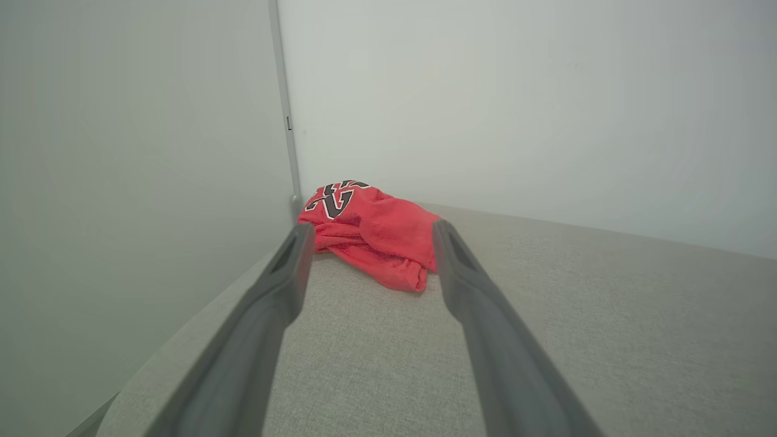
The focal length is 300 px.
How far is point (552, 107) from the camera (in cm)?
60.1
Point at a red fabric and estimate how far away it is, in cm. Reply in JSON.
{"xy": [373, 226], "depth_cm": 36.1}
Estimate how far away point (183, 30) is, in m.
0.525
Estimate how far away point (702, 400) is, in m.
0.213
